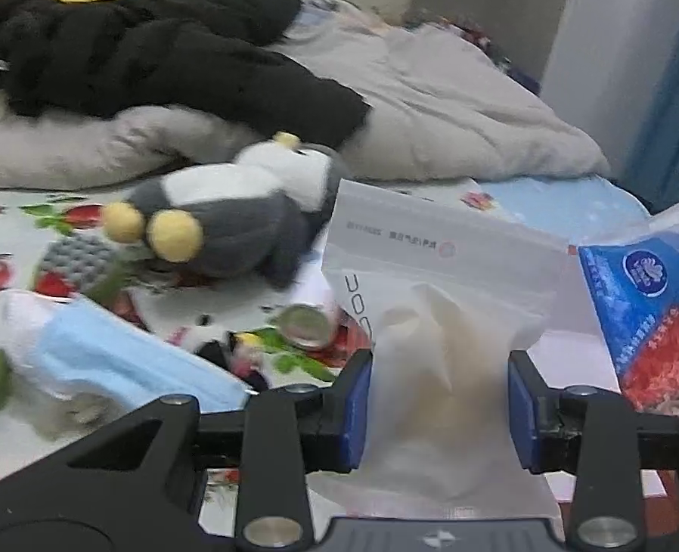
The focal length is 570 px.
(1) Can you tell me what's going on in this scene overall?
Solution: A black gripper with blue pads reaches over a messy surface covered with a fruit-and-leaf pattern. Soft toys, a disposable mask and colourful packaging are scattered around, with rumpled grey bedding and dark fabric behind them.
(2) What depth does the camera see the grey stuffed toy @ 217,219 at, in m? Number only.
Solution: 0.553
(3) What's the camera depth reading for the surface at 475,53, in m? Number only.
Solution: 1.402
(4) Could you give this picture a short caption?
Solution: Robot gripper above a cluttered, patterned surface
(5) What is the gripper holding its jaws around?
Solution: A whitish, translucent packet is between the gripper's two jaws.
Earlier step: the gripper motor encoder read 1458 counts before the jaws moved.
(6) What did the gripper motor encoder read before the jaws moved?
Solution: 1458 counts
